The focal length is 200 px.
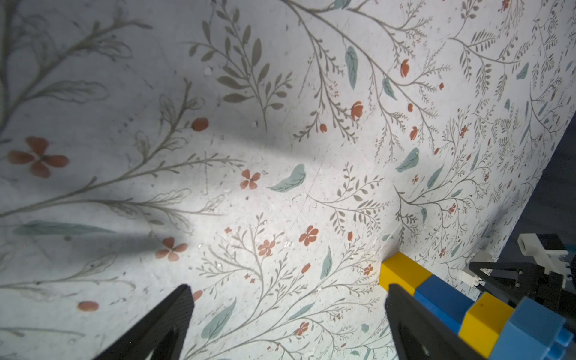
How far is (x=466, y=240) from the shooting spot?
1.146 ft

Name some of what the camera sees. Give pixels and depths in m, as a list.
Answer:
- blue block (436, 289): 0.195 m

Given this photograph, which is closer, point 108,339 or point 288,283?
point 108,339

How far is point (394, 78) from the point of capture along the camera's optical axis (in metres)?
0.152

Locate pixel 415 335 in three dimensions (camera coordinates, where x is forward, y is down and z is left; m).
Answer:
(0.074, 0.054, -0.047)

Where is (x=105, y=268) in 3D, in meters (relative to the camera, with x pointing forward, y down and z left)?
(0.096, 0.040, 0.087)

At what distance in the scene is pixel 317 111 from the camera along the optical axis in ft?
0.419

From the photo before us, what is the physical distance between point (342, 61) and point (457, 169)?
0.223 metres

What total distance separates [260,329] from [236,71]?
174mm

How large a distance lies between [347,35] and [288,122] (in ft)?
0.202

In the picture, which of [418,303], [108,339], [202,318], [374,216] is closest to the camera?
[418,303]

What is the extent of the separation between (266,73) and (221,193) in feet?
0.213

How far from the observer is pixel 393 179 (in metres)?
0.189

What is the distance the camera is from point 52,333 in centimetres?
9.4

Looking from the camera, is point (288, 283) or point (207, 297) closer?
point (207, 297)

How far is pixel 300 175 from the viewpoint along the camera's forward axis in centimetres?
13.6

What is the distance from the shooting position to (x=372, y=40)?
0.432 feet

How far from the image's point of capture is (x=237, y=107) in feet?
0.341
